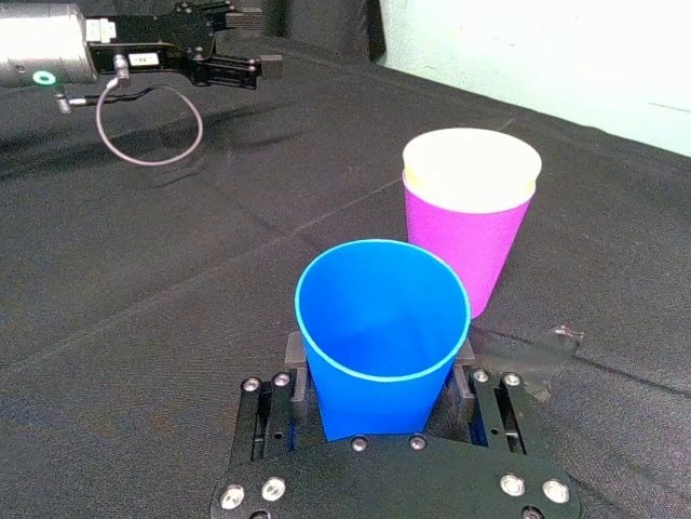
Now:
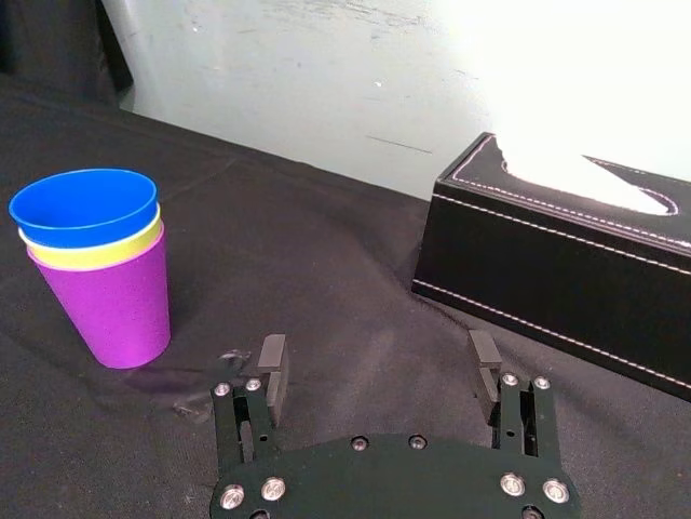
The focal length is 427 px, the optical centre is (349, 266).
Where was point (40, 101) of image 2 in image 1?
[318, 60]
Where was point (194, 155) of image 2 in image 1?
[468, 113]
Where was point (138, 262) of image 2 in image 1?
[521, 212]
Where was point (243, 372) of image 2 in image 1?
[578, 354]
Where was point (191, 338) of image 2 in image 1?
[511, 304]
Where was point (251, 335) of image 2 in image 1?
[579, 314]
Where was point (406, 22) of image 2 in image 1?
out of view
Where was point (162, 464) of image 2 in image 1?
hidden
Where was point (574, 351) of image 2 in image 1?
out of view
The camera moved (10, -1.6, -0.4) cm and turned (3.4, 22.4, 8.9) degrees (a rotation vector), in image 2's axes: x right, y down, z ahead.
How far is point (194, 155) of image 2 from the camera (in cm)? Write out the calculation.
Same point in image 1: (468, 113)
Lens distortion: small
Without the rotation = (468, 113) rotated by (-3.4, -22.4, -8.9) degrees = (276, 141)
Shift in x = 276 - 194 = 82 px
Pixels from centre = 276 - 349 = -73 px
Depth = (focal length * move right - pixels from centre * move ahead) / shift = (427 * 10 - (-73) * (-0.4)) / 82 = (4270 - 29.2) / 82 = 4240.8 / 82 = 51.7 cm
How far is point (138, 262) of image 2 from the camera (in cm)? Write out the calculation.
Same point in image 1: (521, 212)
Lens distortion: small
Without the rotation = (521, 212) rotated by (-3.4, -22.4, -8.9) degrees = (338, 229)
Shift in x = 338 - 138 = 200 px
Pixels from centre = 338 - 349 = -11 px
Depth = (focal length * move right - pixels from centre * move ahead) / shift = (427 * 10 - (-11) * (-0.4)) / 200 = (4270 - 4.4) / 200 = 4265.6 / 200 = 21.3 cm
